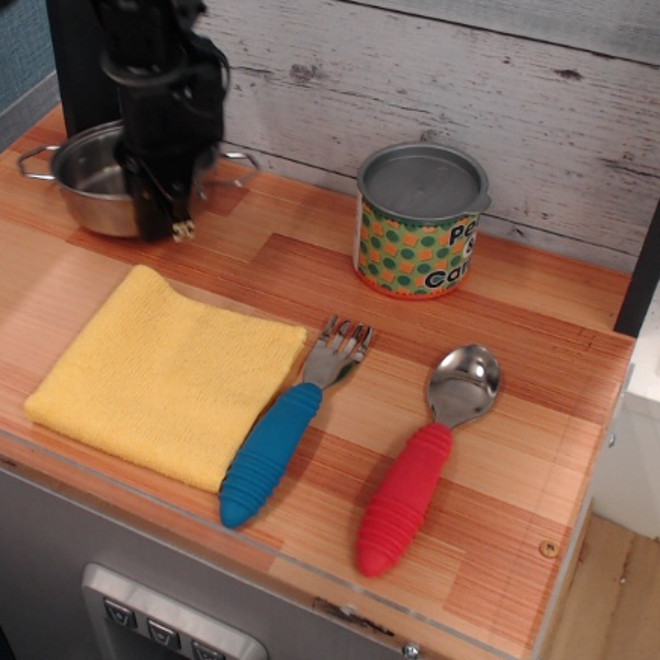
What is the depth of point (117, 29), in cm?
42.2
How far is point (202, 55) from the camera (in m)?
0.45
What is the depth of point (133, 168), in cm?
49.9
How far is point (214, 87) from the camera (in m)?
0.45
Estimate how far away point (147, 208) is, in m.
0.48
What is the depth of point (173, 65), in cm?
43.8
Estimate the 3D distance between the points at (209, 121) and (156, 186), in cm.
4.3
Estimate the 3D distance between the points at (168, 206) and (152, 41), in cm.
8.3
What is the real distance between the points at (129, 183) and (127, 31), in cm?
10.3
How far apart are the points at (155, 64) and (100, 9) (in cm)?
3.5
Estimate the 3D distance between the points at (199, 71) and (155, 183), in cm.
6.3
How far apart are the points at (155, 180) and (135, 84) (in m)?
0.06
